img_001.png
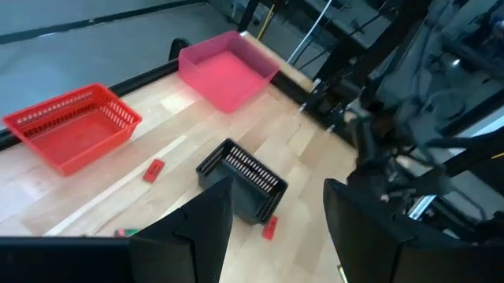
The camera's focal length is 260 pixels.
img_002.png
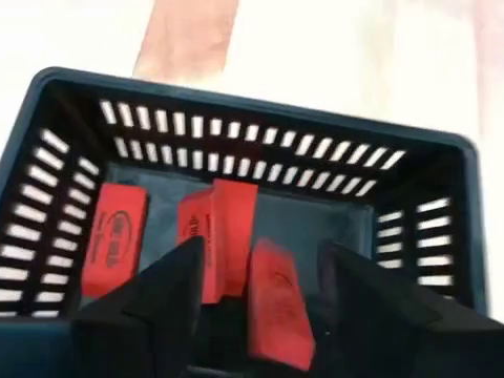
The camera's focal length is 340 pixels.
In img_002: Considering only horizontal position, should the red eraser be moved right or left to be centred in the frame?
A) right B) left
A) right
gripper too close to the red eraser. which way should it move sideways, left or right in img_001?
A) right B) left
A) right
